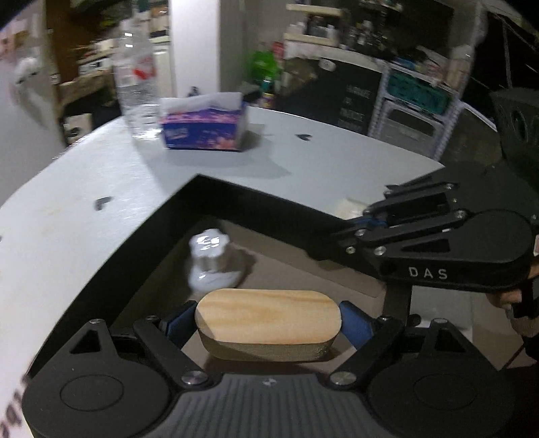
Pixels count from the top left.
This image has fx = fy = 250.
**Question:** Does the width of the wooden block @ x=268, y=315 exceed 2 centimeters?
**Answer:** yes

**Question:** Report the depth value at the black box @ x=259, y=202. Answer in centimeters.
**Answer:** roughly 18.0 centimeters

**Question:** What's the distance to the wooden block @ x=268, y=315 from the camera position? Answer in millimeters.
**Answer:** roughly 127 millimeters

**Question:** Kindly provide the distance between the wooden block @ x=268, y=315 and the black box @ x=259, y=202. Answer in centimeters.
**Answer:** roughly 8.6 centimeters

